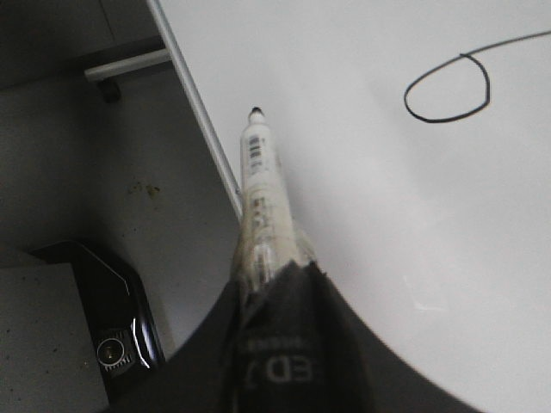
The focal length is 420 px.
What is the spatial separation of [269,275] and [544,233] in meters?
0.182

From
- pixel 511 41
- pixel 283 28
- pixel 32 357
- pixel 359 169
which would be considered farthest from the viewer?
pixel 32 357

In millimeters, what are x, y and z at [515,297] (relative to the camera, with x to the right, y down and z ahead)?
(133, 55, 234)

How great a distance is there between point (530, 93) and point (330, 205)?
146 millimetres

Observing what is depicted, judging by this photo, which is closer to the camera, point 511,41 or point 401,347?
point 511,41

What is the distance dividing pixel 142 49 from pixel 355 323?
1216 millimetres

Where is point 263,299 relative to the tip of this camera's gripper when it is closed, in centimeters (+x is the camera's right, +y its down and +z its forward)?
(-0.5, -0.8, -1.7)

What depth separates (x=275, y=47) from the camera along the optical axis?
343 mm

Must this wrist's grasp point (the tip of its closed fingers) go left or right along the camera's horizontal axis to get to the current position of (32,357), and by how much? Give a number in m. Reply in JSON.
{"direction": "left", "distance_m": 0.349}

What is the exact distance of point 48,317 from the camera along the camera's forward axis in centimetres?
69.4

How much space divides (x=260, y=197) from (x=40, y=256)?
2.982 ft

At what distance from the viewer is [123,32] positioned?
3.722 feet

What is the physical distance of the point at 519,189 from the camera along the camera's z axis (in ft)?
0.751

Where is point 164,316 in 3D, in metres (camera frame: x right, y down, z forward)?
(-0.261, 0.286, 1.020)

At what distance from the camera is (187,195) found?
1112mm

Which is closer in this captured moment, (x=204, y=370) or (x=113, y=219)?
(x=204, y=370)

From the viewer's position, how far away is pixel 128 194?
1.096 meters

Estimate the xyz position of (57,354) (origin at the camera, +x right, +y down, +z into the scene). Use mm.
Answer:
(-341, 250, 677)

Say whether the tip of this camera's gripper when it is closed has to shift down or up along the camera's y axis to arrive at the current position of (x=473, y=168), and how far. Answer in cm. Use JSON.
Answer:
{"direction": "up", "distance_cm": 4.8}

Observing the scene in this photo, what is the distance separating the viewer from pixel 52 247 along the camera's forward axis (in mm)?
902

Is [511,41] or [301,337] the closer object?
[301,337]

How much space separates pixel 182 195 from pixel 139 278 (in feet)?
0.761

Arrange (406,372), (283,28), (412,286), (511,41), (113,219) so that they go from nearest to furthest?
(406,372), (511,41), (412,286), (283,28), (113,219)

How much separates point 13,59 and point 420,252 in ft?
3.905

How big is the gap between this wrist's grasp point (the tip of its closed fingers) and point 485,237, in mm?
173

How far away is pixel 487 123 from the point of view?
237 mm

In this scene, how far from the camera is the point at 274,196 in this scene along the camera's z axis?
134 millimetres
